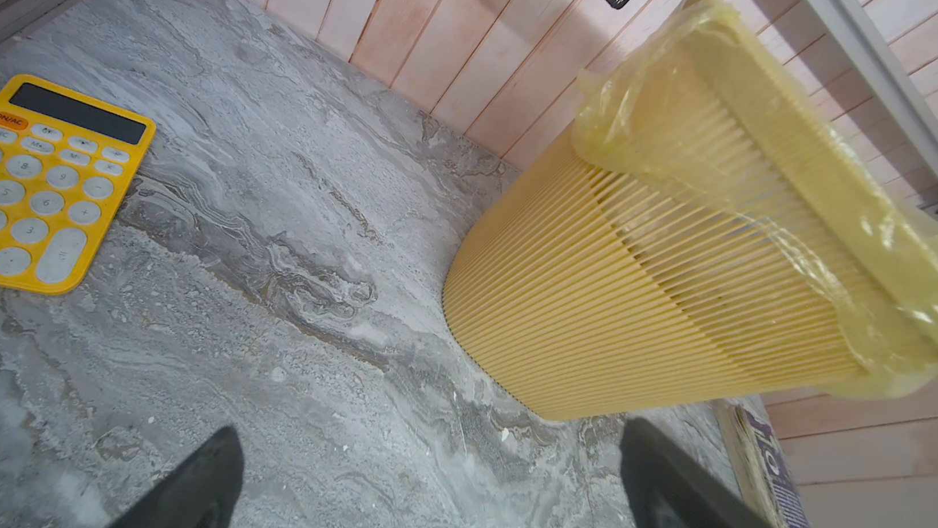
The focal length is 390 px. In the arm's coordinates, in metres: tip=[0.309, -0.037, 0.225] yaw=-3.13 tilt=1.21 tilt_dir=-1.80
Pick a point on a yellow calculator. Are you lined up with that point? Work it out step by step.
Yellow calculator: at (6, 221)
Going straight down, the gripper lands at: (246, 514)
Offset right in the image ≈ -0.179 m
Offset up in the image ≈ 0.130 m
Image right, in the arm's axes = (cos(yaw), sin(yaw)) = (cos(-3.13), sin(-3.13)) = (-1.000, -0.012)
Image up, in the arm's axes = (-sin(yaw), cos(yaw)) = (0.012, -1.000)
Move = offset right × image right + offset up × image up = -0.179 × (-1.000, -0.012) + 0.130 × (0.012, -1.000) = (0.181, -0.128) m
New position = tip + move = (0.309, -0.037) + (0.181, -0.128) = (0.490, -0.165) m
Length of the move = √(0.181² + (-0.128)²) = 0.222 m
Lined up (within 0.02 m)? 0.222 ≥ 0.02, so no
